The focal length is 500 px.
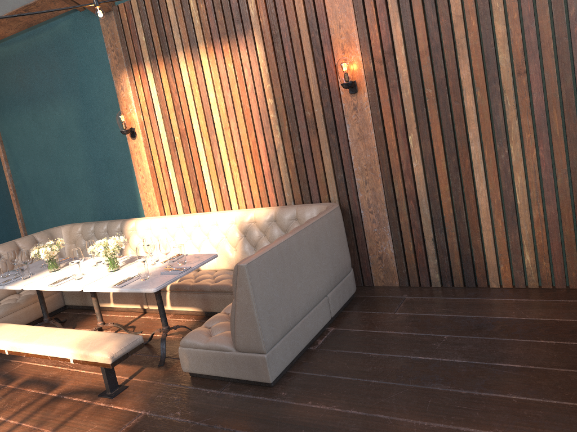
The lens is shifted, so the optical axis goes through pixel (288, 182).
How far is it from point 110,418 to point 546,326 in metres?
2.96

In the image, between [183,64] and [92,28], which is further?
[92,28]

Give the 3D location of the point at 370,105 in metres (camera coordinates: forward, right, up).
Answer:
(4.31, 0.71, 0.67)

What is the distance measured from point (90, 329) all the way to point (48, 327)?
3.14ft

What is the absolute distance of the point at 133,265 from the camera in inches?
173

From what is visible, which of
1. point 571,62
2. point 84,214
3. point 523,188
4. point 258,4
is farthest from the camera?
point 84,214

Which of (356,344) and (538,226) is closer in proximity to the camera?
(356,344)

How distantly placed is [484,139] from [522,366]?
68.0 inches

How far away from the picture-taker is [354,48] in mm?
4285

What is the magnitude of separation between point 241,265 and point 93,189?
3947 mm

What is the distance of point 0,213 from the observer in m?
7.04

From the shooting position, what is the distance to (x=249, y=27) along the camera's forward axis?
4.72 metres

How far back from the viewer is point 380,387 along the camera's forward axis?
3.02 meters

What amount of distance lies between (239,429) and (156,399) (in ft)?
2.59

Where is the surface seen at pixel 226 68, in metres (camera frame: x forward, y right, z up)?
(4.97, -0.62, 1.14)

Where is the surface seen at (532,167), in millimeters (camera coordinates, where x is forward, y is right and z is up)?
(3796, 1856, 111)

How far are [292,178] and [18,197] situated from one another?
4.59 metres

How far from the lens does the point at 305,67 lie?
4550 mm

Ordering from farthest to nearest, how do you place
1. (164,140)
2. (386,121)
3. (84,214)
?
(84,214), (164,140), (386,121)

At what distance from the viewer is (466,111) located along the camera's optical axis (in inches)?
155

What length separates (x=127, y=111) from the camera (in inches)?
225

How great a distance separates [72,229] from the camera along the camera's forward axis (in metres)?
6.31

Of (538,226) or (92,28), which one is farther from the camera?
(92,28)
